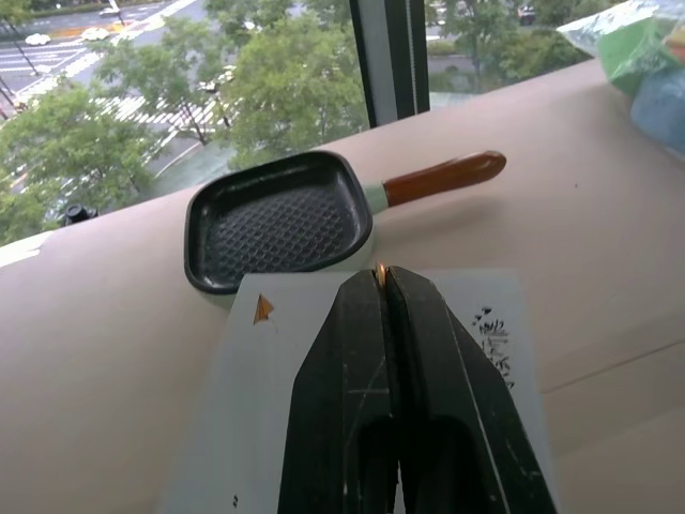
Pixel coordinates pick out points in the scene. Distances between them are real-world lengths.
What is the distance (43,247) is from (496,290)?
1.802ft

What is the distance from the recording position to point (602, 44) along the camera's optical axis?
1.669ft

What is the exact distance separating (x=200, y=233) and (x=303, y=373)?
0.406 meters

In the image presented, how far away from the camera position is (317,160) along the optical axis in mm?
452

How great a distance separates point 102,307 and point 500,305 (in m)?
0.393

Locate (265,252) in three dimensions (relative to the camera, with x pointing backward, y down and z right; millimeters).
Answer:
(-399, -6, -72)

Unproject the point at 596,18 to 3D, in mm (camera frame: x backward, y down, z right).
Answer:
(-530, -304, 320)

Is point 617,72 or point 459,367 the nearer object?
point 459,367

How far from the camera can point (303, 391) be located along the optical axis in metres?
0.064

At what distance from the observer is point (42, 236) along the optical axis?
531mm

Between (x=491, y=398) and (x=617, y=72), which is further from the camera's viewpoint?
(x=617, y=72)

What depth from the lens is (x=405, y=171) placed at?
45.7 cm

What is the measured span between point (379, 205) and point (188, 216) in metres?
0.204

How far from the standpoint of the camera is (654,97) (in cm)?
45.2

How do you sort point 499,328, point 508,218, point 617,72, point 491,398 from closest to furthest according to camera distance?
1. point 491,398
2. point 499,328
3. point 508,218
4. point 617,72

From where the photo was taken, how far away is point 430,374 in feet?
0.205

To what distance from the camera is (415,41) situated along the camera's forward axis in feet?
2.947

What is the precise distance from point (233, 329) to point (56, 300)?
1.167 ft

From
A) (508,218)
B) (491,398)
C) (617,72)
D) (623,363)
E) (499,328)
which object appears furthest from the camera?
(617,72)

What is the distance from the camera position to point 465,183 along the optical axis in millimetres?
402

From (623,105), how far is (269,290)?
0.477 metres

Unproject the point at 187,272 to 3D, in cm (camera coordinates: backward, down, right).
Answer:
(-39.9, 1.3, -14.6)

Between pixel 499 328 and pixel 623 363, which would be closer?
pixel 499 328
